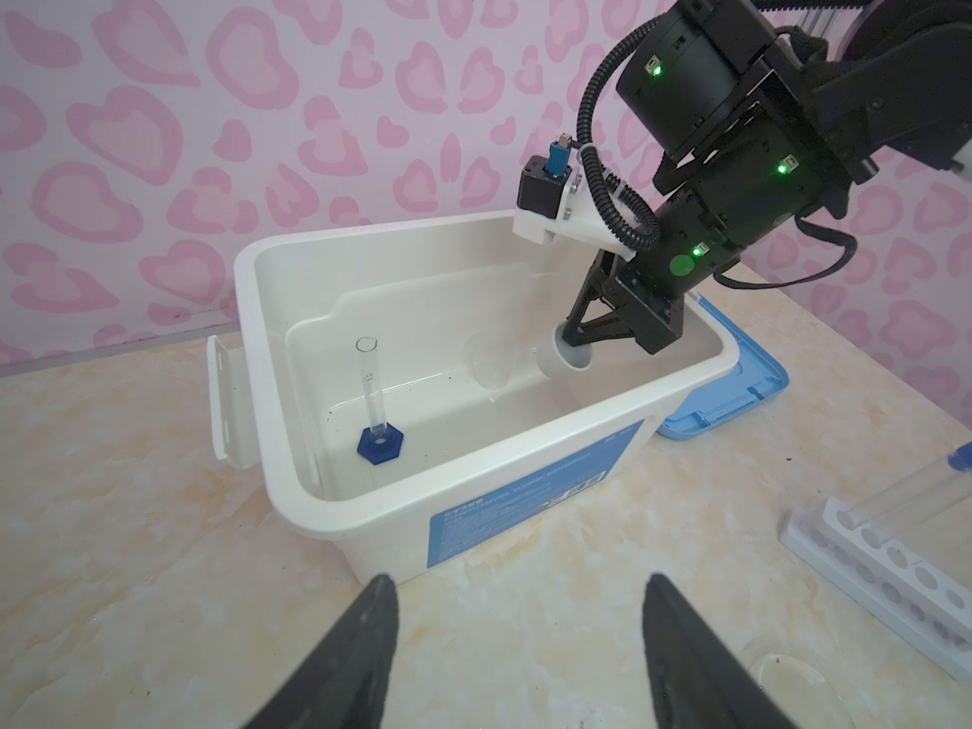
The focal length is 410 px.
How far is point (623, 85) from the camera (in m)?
0.232
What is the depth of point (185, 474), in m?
0.355
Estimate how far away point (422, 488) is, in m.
0.195
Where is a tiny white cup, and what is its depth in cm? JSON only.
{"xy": [557, 362], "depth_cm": 35.9}
